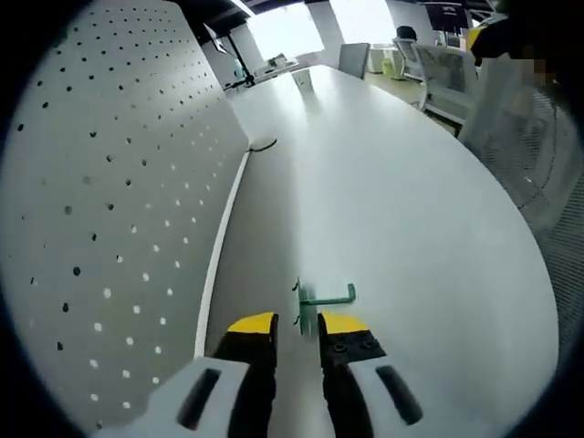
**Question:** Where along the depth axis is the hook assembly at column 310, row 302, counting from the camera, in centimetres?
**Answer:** Approximately 13.1 centimetres.

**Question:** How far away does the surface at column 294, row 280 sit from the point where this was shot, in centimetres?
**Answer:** Approximately 15.6 centimetres.

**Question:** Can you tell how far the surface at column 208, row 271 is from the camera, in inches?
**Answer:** Approximately 7.1 inches.

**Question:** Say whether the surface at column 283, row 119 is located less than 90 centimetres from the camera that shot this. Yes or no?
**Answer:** Yes.

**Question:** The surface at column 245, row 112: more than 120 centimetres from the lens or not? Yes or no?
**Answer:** No.

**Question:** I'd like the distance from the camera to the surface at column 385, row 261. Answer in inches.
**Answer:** Approximately 5.5 inches.

